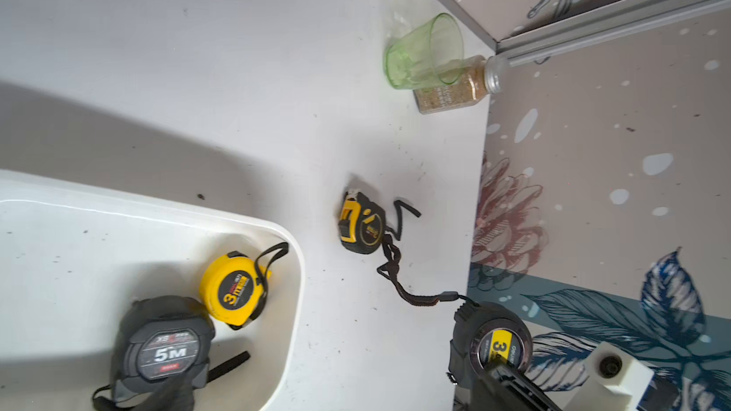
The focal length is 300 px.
Should you shift left or right to be lined up with the white storage box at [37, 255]?
Answer:
Left
